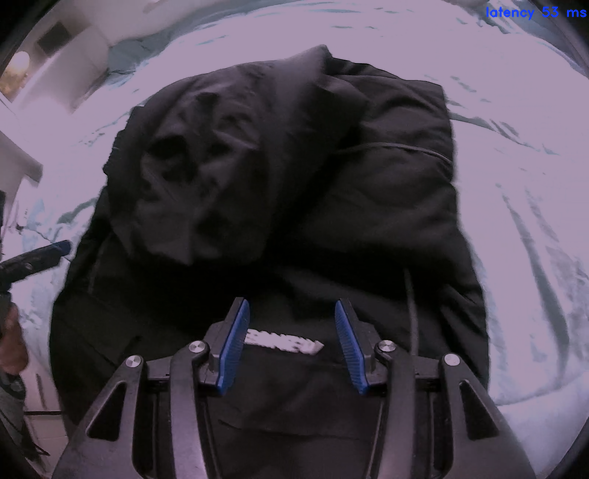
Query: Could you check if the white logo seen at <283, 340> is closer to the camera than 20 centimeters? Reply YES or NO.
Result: YES
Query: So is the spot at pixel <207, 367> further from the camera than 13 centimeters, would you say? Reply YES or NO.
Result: NO
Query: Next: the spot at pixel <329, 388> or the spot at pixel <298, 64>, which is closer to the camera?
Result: Pretty sure it's the spot at pixel <329, 388>.
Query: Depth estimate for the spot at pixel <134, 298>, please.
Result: Close to 17.9 centimeters.
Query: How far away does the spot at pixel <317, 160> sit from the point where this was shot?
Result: Somewhere near 15.6 centimeters.
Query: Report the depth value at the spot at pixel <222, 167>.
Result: The camera is 14.5 centimeters from the spot at pixel <222, 167>.
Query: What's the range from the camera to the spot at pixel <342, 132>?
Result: Close to 15.7 centimeters.
